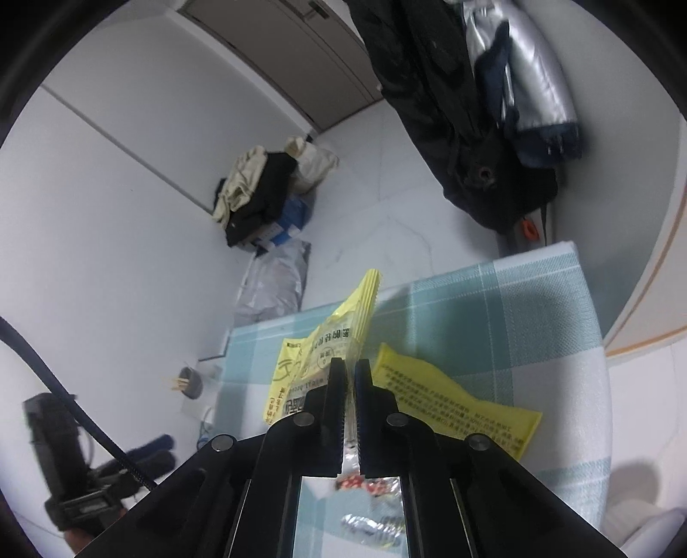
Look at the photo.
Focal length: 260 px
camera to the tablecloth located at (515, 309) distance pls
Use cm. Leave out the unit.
15.7
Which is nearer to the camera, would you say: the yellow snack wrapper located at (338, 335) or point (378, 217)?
yellow snack wrapper located at (338, 335)
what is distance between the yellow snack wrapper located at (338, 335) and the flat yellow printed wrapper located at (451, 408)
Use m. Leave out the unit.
0.082
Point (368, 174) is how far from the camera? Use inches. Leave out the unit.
47.1
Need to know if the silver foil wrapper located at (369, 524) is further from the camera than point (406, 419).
yep
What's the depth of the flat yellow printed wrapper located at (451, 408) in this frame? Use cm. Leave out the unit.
14.3
